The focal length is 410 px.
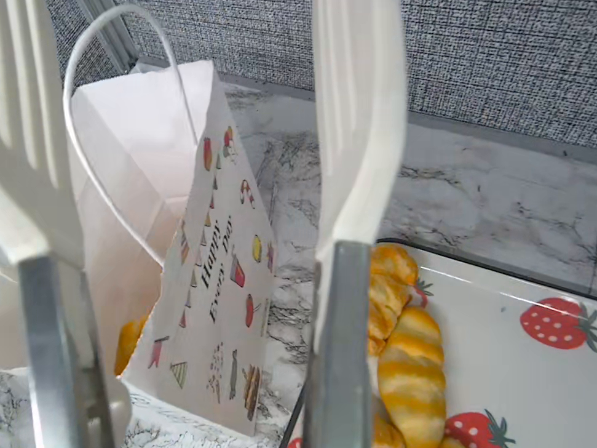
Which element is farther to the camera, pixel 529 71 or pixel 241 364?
pixel 529 71

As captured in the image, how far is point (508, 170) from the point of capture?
54.5 cm

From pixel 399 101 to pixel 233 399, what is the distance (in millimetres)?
343

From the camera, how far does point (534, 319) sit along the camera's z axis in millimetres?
455

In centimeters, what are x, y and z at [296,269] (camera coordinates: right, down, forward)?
(-0.7, 5.3, 51.0)

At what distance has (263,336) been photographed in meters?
0.461

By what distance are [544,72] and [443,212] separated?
0.173m

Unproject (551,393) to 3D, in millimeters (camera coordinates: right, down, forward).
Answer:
(223, 146, 422)

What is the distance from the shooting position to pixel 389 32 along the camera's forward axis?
7.1 cm

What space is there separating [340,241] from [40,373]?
1.95 inches

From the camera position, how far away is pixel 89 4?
68.8cm

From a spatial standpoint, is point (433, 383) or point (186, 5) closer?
point (433, 383)

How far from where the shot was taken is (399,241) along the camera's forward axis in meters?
0.499

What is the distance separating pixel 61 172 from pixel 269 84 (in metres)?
0.627

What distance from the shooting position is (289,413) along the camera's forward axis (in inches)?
17.05

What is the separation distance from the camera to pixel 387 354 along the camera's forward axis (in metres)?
0.424

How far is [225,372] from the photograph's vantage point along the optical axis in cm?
33.8

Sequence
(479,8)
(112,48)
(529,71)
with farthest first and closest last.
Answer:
(112,48)
(529,71)
(479,8)

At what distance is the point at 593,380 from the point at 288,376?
0.273m

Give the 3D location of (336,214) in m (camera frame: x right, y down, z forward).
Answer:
(0.005, -0.001, 0.068)

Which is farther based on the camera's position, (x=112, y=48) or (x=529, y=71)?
(x=112, y=48)

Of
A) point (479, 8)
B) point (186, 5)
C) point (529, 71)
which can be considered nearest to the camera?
point (479, 8)

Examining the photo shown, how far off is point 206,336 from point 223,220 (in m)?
0.085
